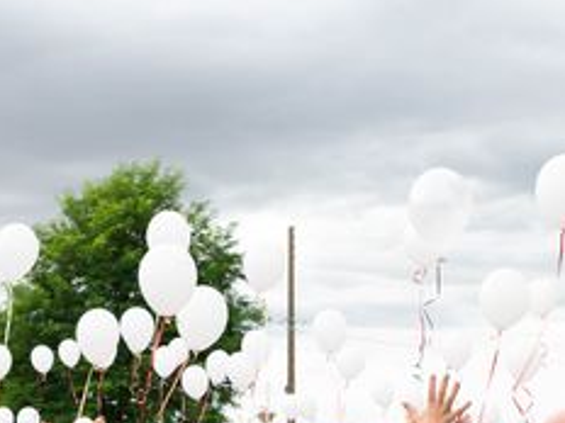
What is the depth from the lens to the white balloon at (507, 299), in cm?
668.4
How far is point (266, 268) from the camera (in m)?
7.793
